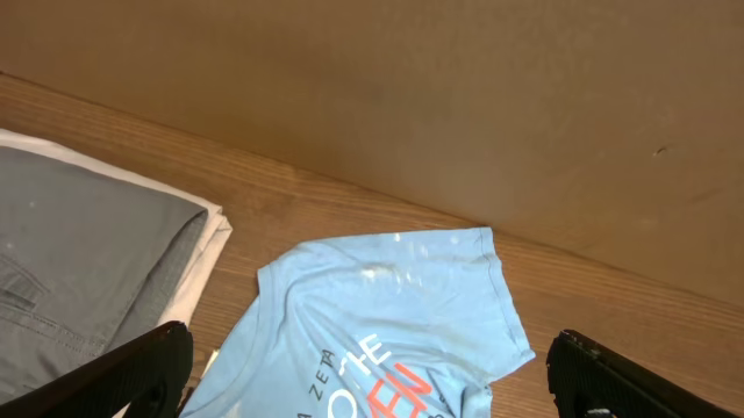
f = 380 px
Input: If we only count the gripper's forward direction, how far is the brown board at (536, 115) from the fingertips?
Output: Approximately 28 centimetres
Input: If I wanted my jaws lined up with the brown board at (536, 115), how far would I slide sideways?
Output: 15 centimetres to the right
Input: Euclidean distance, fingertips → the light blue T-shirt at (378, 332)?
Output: Approximately 37 centimetres
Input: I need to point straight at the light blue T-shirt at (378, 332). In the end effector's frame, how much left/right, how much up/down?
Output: 1 centimetre to the right, then 26 centimetres down
